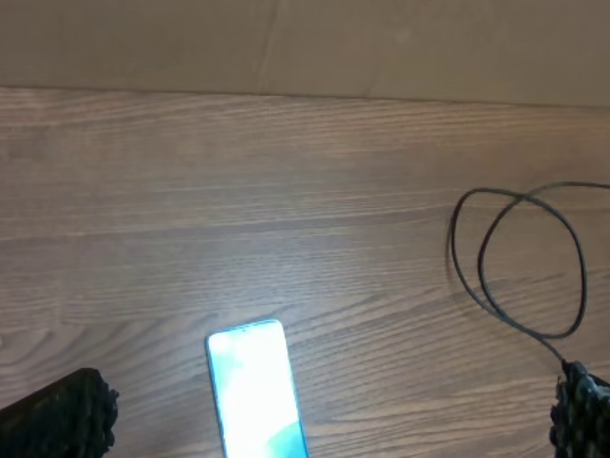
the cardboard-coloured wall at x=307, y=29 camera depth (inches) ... 19.2
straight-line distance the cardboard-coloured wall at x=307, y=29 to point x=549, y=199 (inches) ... 16.1
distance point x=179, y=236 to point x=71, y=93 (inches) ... 7.7
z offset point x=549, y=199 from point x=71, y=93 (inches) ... 4.6
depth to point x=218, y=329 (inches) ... 18.9
